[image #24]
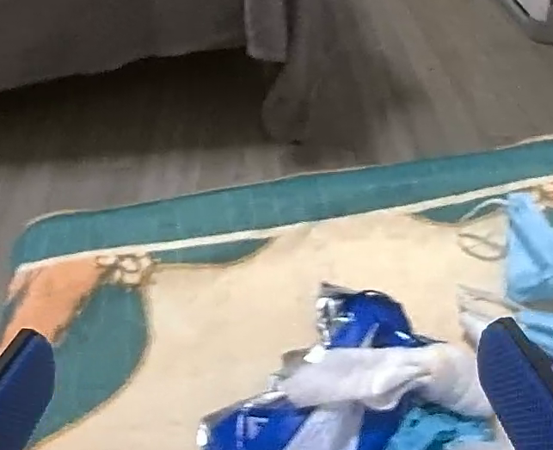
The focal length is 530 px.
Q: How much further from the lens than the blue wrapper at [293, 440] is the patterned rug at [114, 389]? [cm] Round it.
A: Looks like 8 cm.
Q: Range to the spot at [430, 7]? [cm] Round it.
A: Roughly 112 cm from the viewpoint.
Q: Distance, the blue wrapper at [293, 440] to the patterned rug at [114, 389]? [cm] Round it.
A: Roughly 14 cm in a straight line.
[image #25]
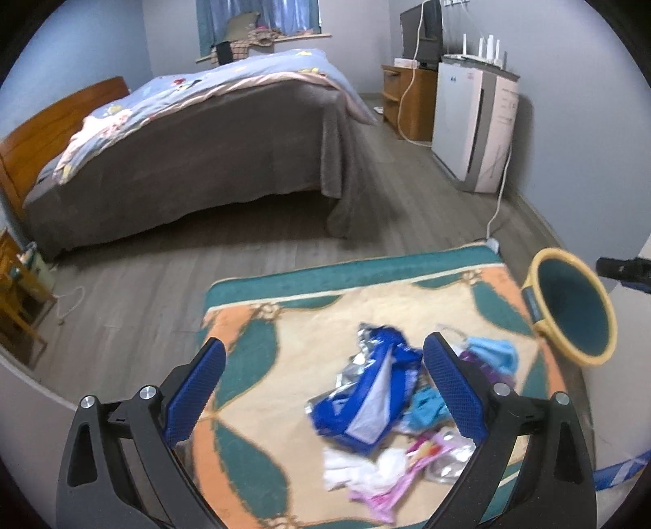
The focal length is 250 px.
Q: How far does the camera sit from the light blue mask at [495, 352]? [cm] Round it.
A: The light blue mask at [495, 352] sits about 24 cm away.
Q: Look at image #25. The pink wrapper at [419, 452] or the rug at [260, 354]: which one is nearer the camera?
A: The pink wrapper.
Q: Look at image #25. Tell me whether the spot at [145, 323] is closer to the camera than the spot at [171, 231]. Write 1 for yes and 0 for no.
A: 1
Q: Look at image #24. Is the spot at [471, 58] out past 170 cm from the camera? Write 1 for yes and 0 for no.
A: 0
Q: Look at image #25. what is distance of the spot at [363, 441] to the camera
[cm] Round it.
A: Its depth is about 20 cm.
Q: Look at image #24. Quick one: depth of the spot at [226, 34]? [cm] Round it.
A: 73 cm, roughly.
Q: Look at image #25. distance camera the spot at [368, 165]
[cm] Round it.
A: 114 cm, roughly.
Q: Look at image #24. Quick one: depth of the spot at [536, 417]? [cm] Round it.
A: 8 cm.
